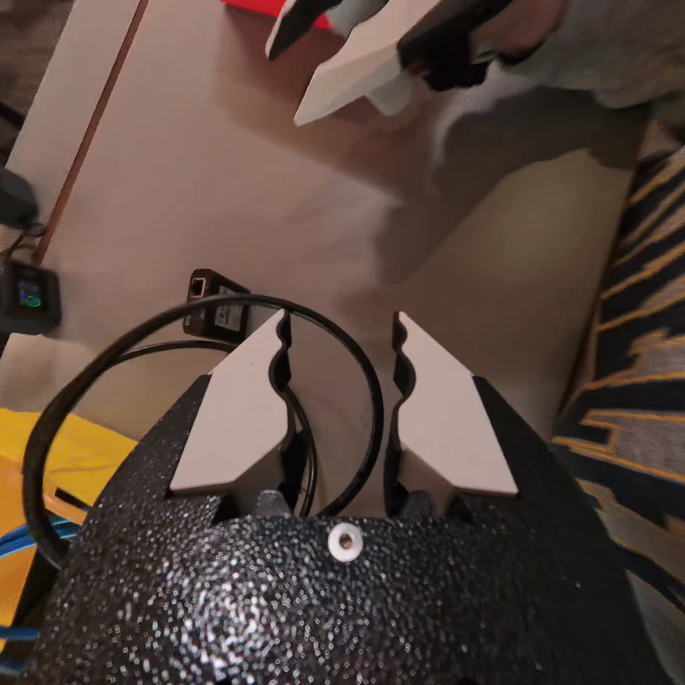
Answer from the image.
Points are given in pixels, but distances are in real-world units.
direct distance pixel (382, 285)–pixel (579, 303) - 13.3 centimetres
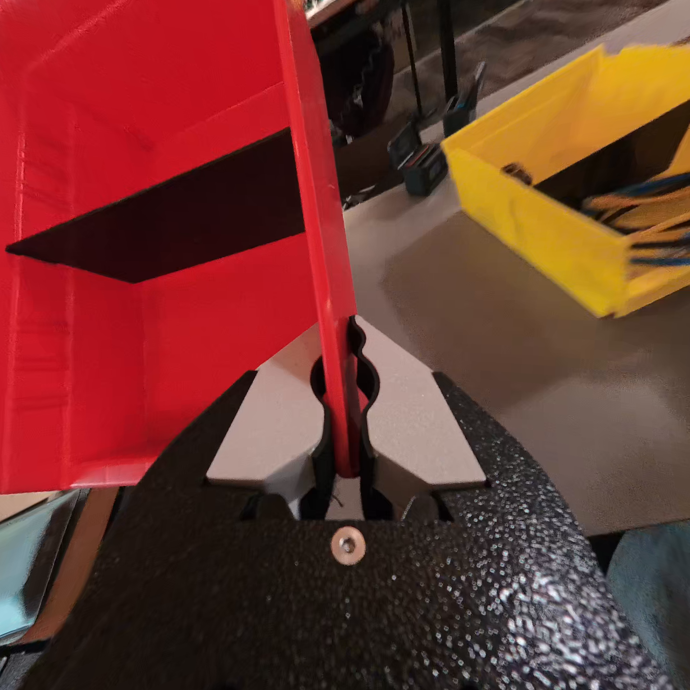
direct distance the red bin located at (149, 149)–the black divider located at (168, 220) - 14.5 centimetres
